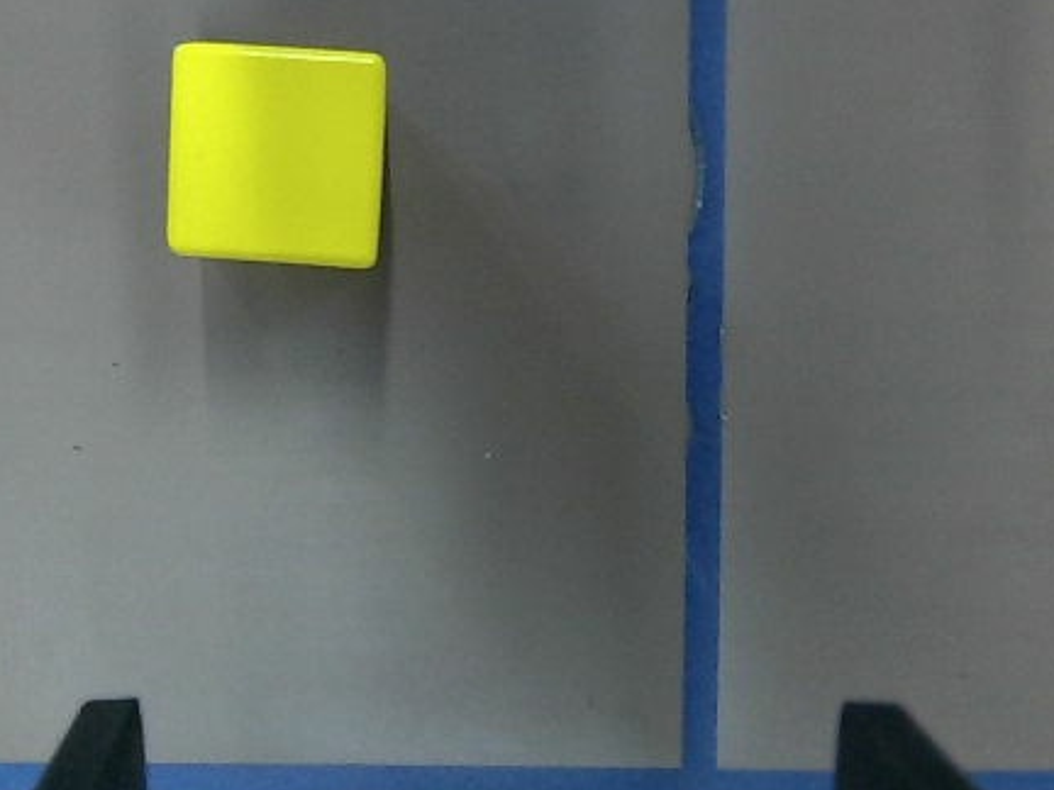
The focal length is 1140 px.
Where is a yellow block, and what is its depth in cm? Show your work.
Pixel: (276, 125)
Edges: (269, 260), (282, 48)
Span in the image = √((282 - 269)² + (260 - 48)²) = 212 px
Real span ≈ 4.9 cm
Distance from the camera = focal length · real span / span in the image = 1140 · 4.9 / 212 = 26.3 cm
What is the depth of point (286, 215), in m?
0.266
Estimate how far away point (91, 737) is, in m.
0.128
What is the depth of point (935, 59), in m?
0.309
